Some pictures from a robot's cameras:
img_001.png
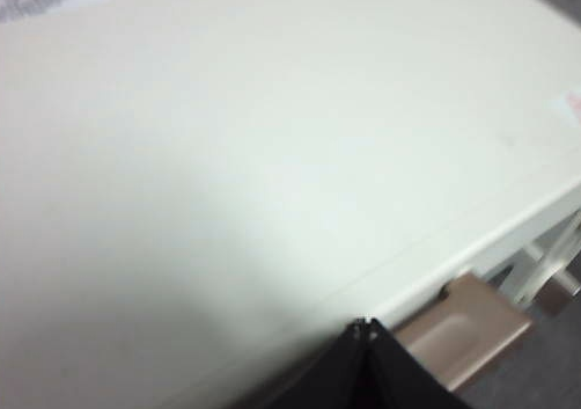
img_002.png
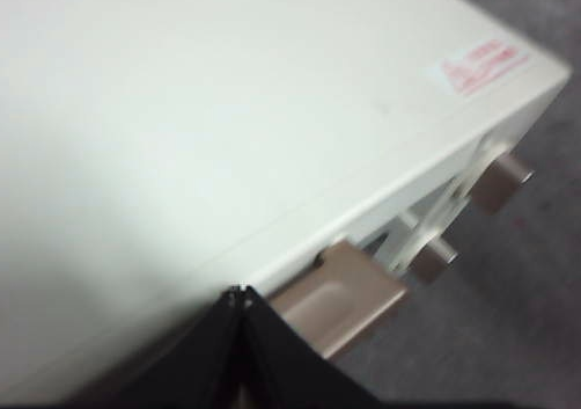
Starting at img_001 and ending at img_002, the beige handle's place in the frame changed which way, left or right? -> left
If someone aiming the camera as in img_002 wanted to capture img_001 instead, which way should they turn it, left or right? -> left
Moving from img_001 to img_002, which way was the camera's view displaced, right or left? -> right
